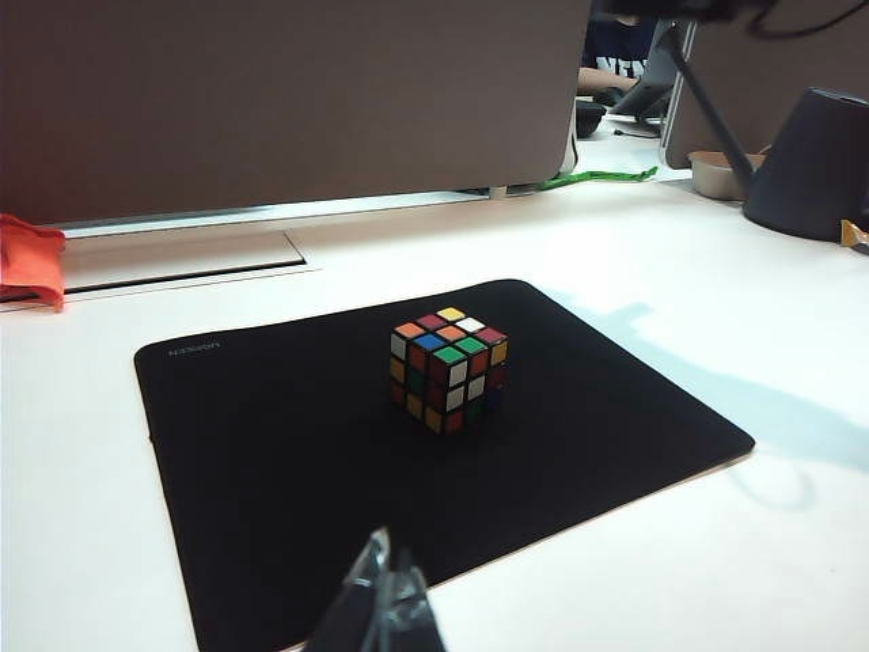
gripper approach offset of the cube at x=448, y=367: 25.9 centimeters
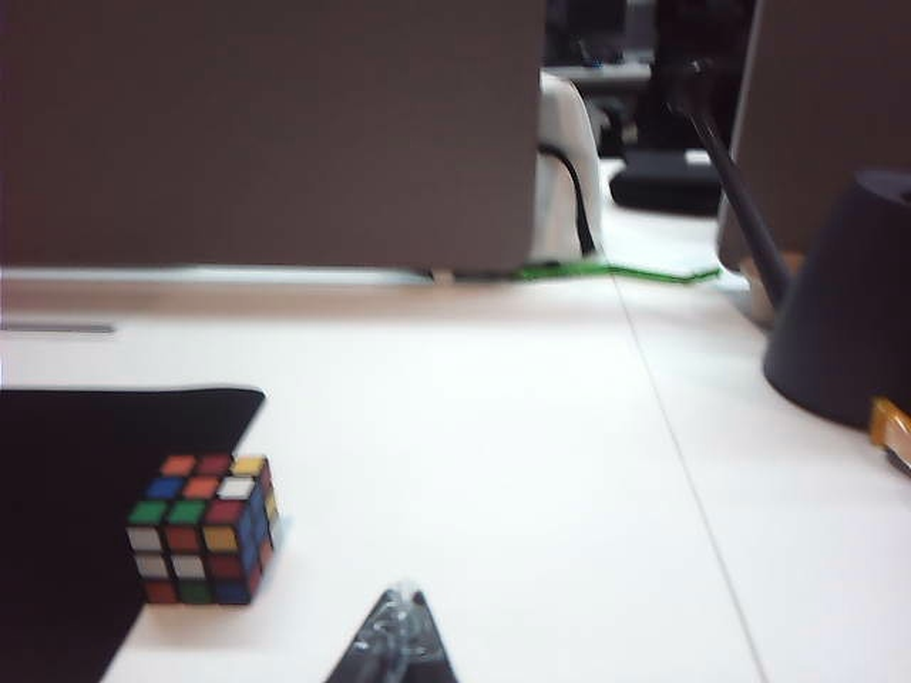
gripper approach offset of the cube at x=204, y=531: 16.2 centimeters
